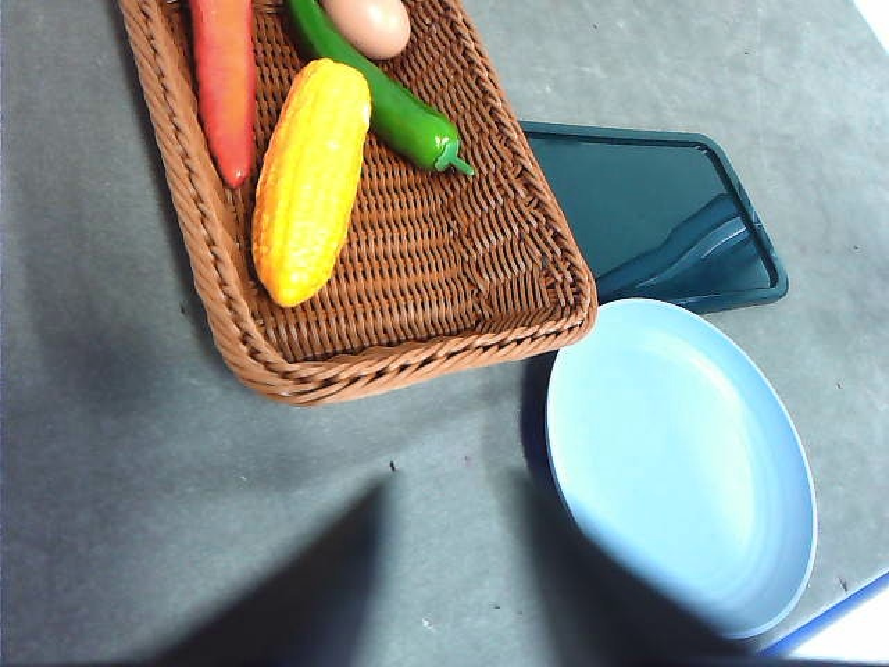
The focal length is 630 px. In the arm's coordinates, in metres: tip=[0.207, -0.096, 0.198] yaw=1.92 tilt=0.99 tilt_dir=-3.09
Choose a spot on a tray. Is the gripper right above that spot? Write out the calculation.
Tray: pixel (646, 209)
Spot straight below the gripper: (283, 621)
Error right in the picture ≈ 0.234 m
Error up in the picture ≈ 0.304 m
Picture right, in the arm's axes = (cos(yaw), sin(yaw)) = (cos(1.92), sin(1.92)) = (-0.342, 0.940)
Picture up, in the arm's axes = (-sin(yaw), cos(yaw)) = (-0.940, -0.342)
Move = error right × picture right + error up × picture up = 0.234 × (-0.342, 0.940) + 0.304 × (-0.940, -0.342) = (-0.366, 0.116) m
New position = tip + move = (0.207, -0.096) + (-0.366, 0.116) = (-0.159, 0.020) m
Length of the move = √((-0.366)² + 0.116²) = 0.384 m
Lined up (within 0.02 m)? 0.384 ≥ 0.02, so no
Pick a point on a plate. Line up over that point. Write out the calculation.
Plate: pixel (677, 460)
Spot straight below the gripper: (283, 621)
Error right in the picture ≈ 0.231 m
Error up in the picture ≈ 0.104 m
Picture right, in the arm's axes = (cos(yaw), sin(yaw)) = (cos(1.92), sin(1.92)) = (-0.342, 0.940)
Picture up, in the arm's axes = (-sin(yaw), cos(yaw)) = (-0.940, -0.342)
Move = error right × picture right + error up × picture up = 0.231 × (-0.342, 0.940) + 0.104 × (-0.940, -0.342) = (-0.177, 0.182) m
New position = tip + move = (0.207, -0.096) + (-0.177, 0.182) = (0.030, 0.086) m
Length of the move = √((-0.177)² + 0.182²) = 0.254 m
Lined up before the move (within 0.02 m)? 0.254 ≥ 0.02, so no
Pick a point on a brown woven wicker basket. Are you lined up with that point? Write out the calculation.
Brown woven wicker basket: pixel (459, 285)
Spot straight below the gripper: (283, 621)
Error right in the picture ≈ 0.072 m
Error up in the picture ≈ 0.180 m
Picture right, in the arm's axes = (cos(yaw), sin(yaw)) = (cos(1.92), sin(1.92)) = (-0.342, 0.940)
Picture up, in the arm's axes = (-sin(yaw), cos(yaw)) = (-0.940, -0.342)
Move = error right × picture right + error up × picture up = 0.072 × (-0.342, 0.940) + 0.180 × (-0.940, -0.342) = (-0.194, 0.006) m
New position = tip + move = (0.207, -0.096) + (-0.194, 0.006) = (0.013, -0.090) m
Length of the move = √((-0.194)² + 0.006²) = 0.194 m
Lined up (within 0.02 m)? 0.194 ≥ 0.02, so no
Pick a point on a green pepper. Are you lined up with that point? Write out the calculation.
Green pepper: pixel (392, 104)
Spot straight below the gripper: (283, 621)
Error right in the picture ≈ 0.015 m
Error up in the picture ≈ 0.269 m
Picture right, in the arm's axes = (cos(yaw), sin(yaw)) = (cos(1.92), sin(1.92)) = (-0.342, 0.940)
Picture up, in the arm's axes = (-sin(yaw), cos(yaw)) = (-0.940, -0.342)
Move = error right × picture right + error up × picture up = 0.015 × (-0.342, 0.940) + 0.269 × (-0.940, -0.342) = (-0.258, -0.078) m
New position = tip + move = (0.207, -0.096) + (-0.258, -0.078) = (-0.051, -0.174) m
Length of the move = √((-0.258)² + (-0.078)²) = 0.270 m
Lined up (within 0.02 m)? 0.270 ≥ 0.02, so no
